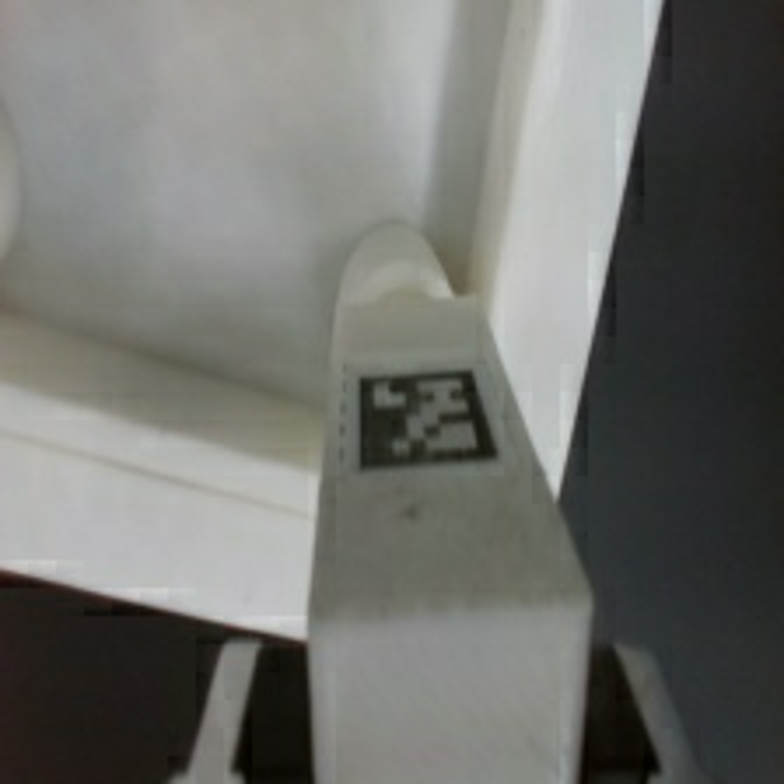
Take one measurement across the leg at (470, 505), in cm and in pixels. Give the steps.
Physical size ≈ 3.0 cm
Opposite edges: (320, 505), (554, 505)
Size in pixels = 554 - 320 = 234 px
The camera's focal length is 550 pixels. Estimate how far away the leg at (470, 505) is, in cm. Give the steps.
Depth = focal length · physical size / size in pixels = 550 · 3.0 / 234 = 7.1 cm
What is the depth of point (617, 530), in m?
0.18
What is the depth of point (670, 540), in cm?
18.4
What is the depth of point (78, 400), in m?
0.13
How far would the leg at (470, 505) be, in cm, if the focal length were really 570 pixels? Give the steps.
Depth = focal length · physical size / size in pixels = 570 · 3.0 / 234 = 7.3 cm
